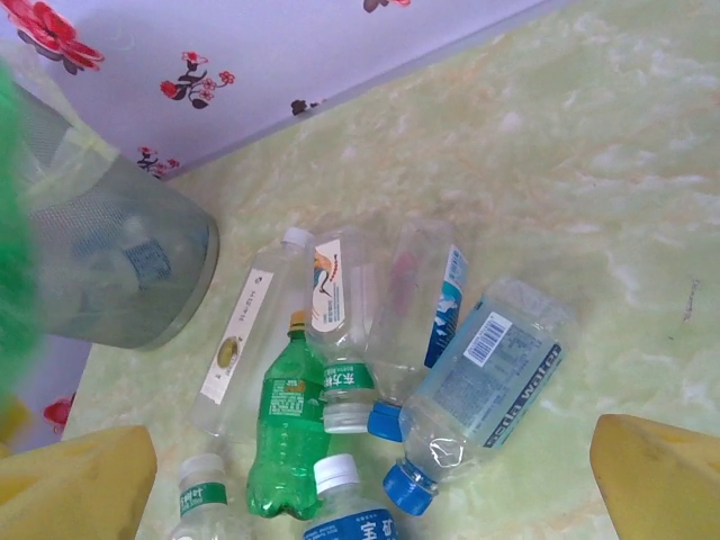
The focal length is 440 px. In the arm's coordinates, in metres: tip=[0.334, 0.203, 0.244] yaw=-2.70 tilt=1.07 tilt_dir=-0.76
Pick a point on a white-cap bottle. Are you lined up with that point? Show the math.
White-cap bottle: at (349, 516)
Going straight down, the gripper lands at: (584, 488)
Gap right in the picture ≈ -0.131 m
Gap up in the picture ≈ -0.012 m
Picture right, in the arm's axes = (cos(yaw), sin(yaw)) = (cos(-2.70), sin(-2.70)) = (-0.904, -0.427)
Picture up, in the arm's axes = (-sin(yaw), cos(yaw)) = (0.427, -0.904)
Move = gap right * picture right + gap up * picture up = -0.131 * (-0.904, -0.427) + (-0.012) * (0.427, -0.904) = (0.113, 0.067) m
Target = tip + move = (0.334, 0.203) + (0.113, 0.067) = (0.447, 0.270) m
Distance to move = sqrt(0.113^2 + 0.067^2) = 0.131 m
Lined up (within 0.02 m)? 0.131 >= 0.02, so no
